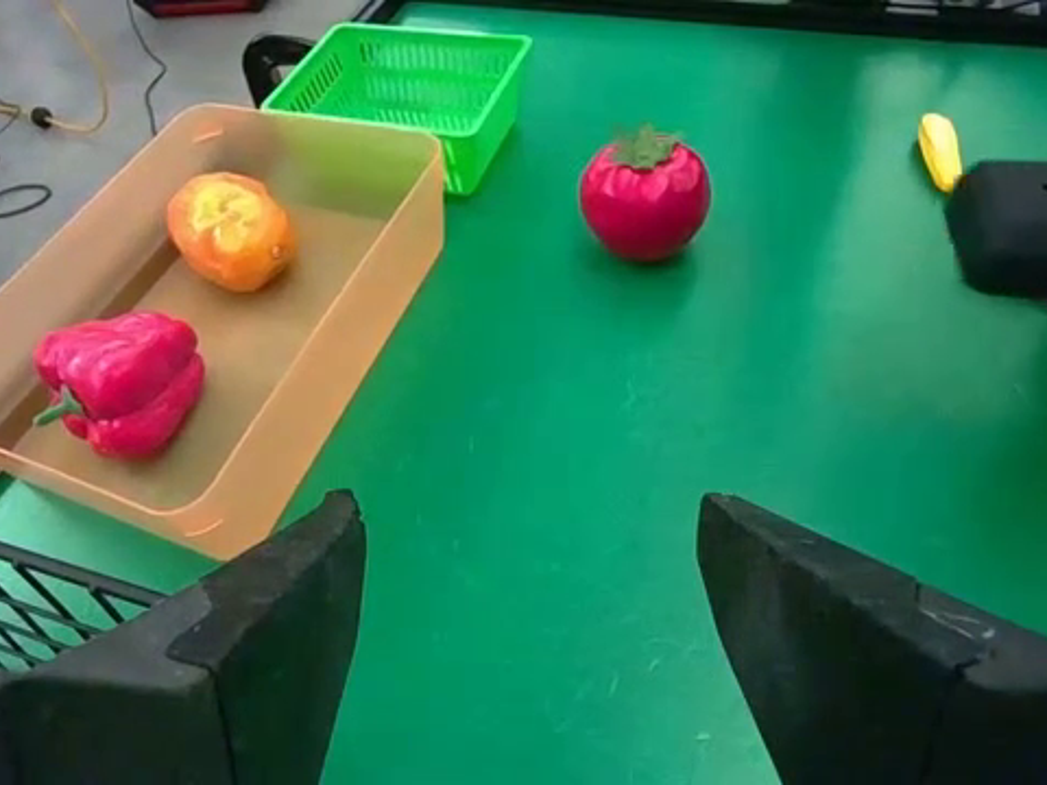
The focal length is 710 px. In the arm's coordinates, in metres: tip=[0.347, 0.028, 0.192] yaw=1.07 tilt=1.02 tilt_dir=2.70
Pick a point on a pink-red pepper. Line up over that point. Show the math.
Pink-red pepper: pixel (116, 382)
Where the gripper would land: (553, 773)
Gap right in the image ~ -0.192 m
Gap up in the image ~ 0.159 m
Image right, in the arm's axes = (cos(yaw), sin(yaw)) = (cos(1.07), sin(1.07)) = (0.480, 0.877)
Image up, in the arm's axes = (-sin(yaw), cos(yaw)) = (-0.877, 0.480)
Move = gap right * image right + gap up * image up = -0.192 * (0.480, 0.877) + 0.159 * (-0.877, 0.480) = (-0.232, -0.092) m
New position = tip + move = (0.347, 0.028) + (-0.232, -0.092) = (0.115, -0.064) m
Length of the move = sqrt((-0.232)**2 + (-0.092)**2) = 0.250 m
Lined up before moving (within 0.02 m)? 0.250 >= 0.02, so no
